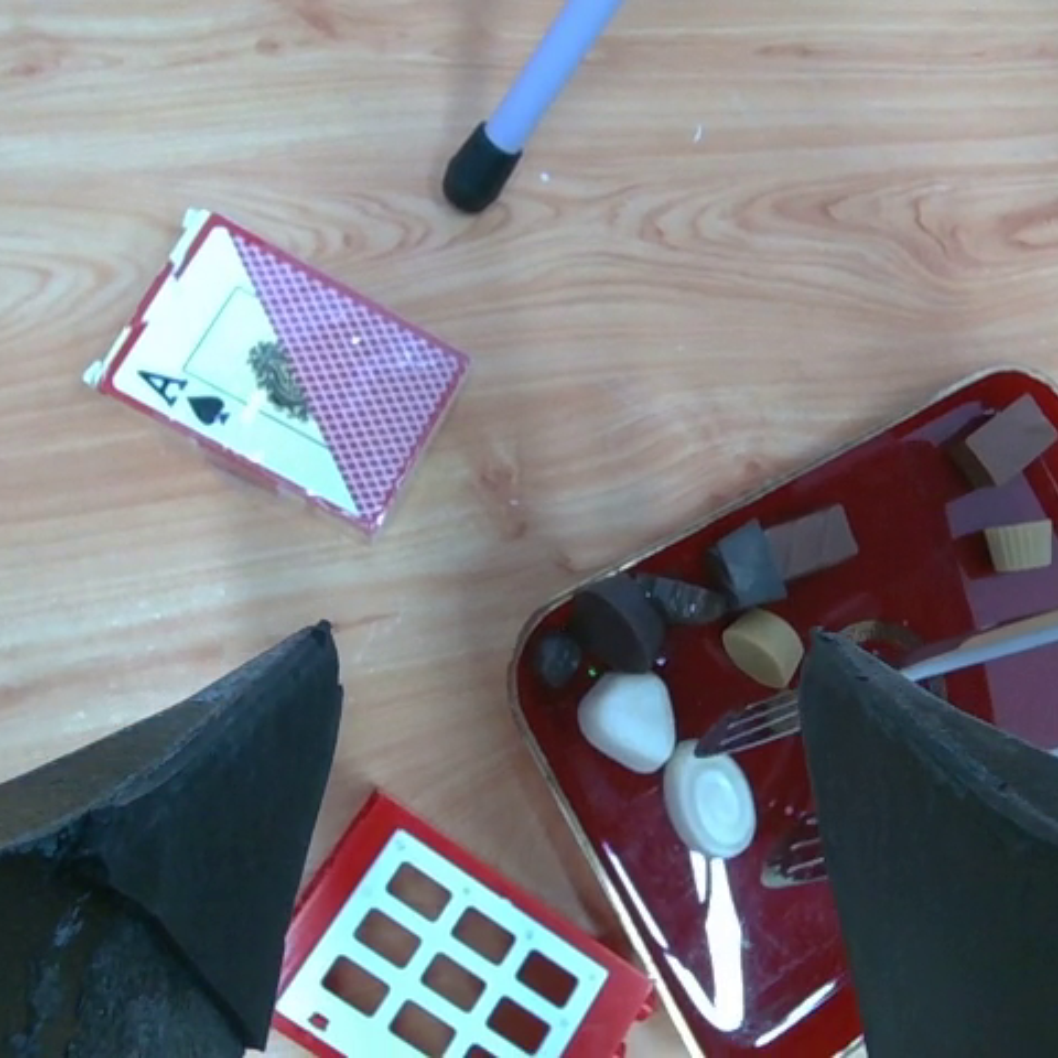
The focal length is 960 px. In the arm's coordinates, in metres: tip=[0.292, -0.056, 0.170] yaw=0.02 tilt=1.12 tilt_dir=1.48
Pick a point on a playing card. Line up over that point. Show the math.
Playing card: at (258, 353)
Spot straight below the gripper: (458, 698)
Offset right in the picture: about -0.066 m
Offset up in the picture: about 0.098 m
Picture right, in the arm's axes = (cos(yaw), sin(yaw)) = (cos(0.02), sin(0.02)) = (1.000, 0.020)
Picture up, in the arm's axes = (-sin(yaw), cos(yaw)) = (-0.020, 1.000)
Move = offset right * picture right + offset up * picture up = -0.066 * (1.000, 0.020) + 0.098 * (-0.020, 1.000) = (-0.068, 0.097) m
Target = tip + move = (0.292, -0.056) + (-0.068, 0.097) = (0.224, 0.041) m
Distance to move = sqrt((-0.068)^2 + 0.097^2) = 0.118 m
Lined up to begin with (within 0.02 m)? 0.118 >= 0.02, so no
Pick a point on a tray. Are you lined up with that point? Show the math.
Tray: at (737, 946)
Spot straight below the gripper: (458, 698)
Offset right in the picture: about 0.092 m
Offset up in the picture: about -0.078 m
Picture right, in the arm's axes = (cos(yaw), sin(yaw)) = (cos(0.02), sin(0.02)) = (1.000, 0.020)
Picture up, in the arm's axes = (-sin(yaw), cos(yaw)) = (-0.020, 1.000)
Move = offset right * picture right + offset up * picture up = 0.092 * (1.000, 0.020) + (-0.078) * (-0.020, 1.000) = (0.094, -0.076) m
Target = tip + move = (0.292, -0.056) + (0.094, -0.076) = (0.386, -0.132) m
Distance to move = sqrt(0.094^2 + (-0.076)^2) = 0.121 m
Lined up (within 0.02 m)? 0.121 >= 0.02, so no
